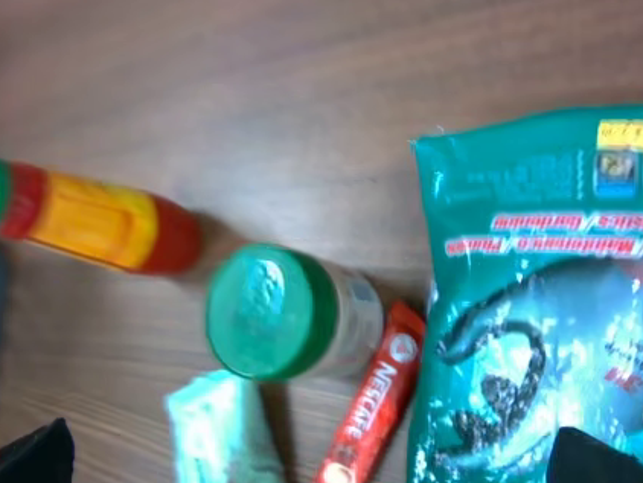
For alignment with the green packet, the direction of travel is right.
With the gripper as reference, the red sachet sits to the right.
